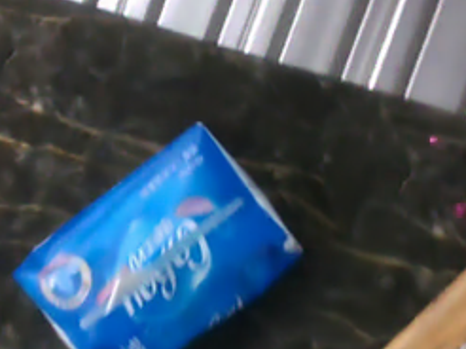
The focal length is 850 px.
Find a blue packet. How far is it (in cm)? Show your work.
Location: (177, 247)
Edges: (62, 335), (254, 188)
Size in pixels = √((254 - 62)² + (335 - 188)²) = 242 px
True size ≈ 13.5 cm
Depth = focal length × true size / size in pixels = 850 × 13.5 / 242 = 47.4 cm
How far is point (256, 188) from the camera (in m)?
0.490
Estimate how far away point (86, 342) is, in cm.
47.7
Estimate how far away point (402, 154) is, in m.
0.523
